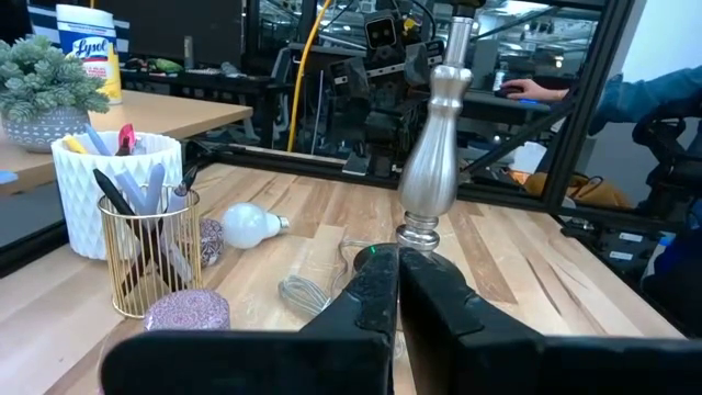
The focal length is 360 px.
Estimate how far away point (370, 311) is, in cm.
6.5
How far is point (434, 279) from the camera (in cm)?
7.9
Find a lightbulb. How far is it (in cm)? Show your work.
Pixel: (252, 225)
Edge pixels: (241, 203), (262, 240)
Apparent size = sqrt((262 - 241)**2 + (240 - 203)**2) = 43 px
Physical size ~ 5.5 cm
Depth = focal length * physical size / apparent size = 360 * 5.5 / 43 = 46.0 cm
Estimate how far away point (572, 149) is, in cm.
69.4
